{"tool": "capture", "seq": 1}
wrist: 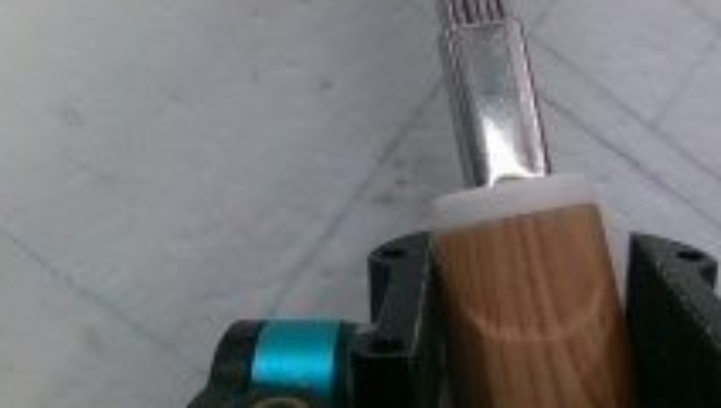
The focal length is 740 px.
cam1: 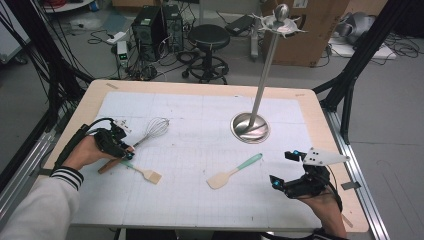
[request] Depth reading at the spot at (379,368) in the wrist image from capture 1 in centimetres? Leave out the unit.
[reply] 7.1
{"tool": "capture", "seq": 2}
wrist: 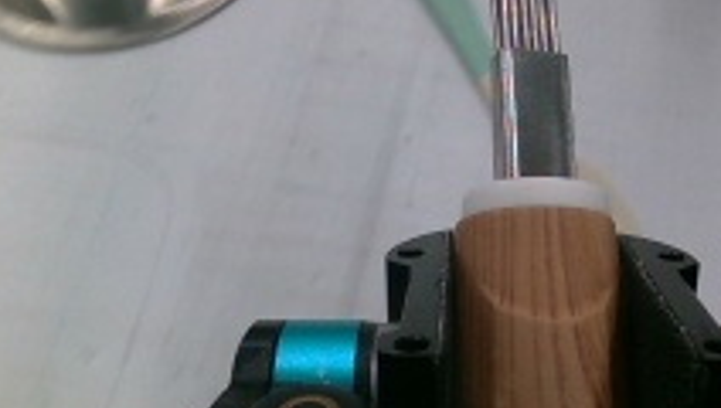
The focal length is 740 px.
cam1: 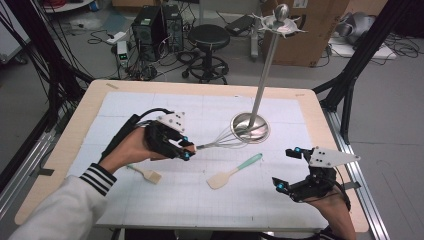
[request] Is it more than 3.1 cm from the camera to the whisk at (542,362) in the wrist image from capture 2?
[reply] yep
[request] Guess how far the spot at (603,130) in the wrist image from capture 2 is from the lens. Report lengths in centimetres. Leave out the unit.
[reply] 27.6
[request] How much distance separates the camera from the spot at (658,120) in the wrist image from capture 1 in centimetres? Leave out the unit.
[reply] 11.1
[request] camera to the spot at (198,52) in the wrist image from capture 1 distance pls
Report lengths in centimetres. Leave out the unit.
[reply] 11.9
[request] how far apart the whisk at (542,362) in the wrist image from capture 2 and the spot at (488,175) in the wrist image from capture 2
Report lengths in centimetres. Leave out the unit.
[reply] 20.2
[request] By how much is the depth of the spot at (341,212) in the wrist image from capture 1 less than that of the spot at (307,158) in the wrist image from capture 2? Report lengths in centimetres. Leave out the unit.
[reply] 17.0
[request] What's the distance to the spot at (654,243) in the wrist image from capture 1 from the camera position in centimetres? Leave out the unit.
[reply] 8.6
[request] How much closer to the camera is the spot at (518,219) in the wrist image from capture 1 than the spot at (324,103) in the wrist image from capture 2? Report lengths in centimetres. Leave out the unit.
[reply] 21.3
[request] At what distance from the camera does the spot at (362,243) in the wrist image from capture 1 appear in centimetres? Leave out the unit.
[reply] 11.2
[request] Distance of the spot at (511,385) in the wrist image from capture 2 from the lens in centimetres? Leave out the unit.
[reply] 7.3
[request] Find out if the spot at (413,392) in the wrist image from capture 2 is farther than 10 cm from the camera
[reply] nope
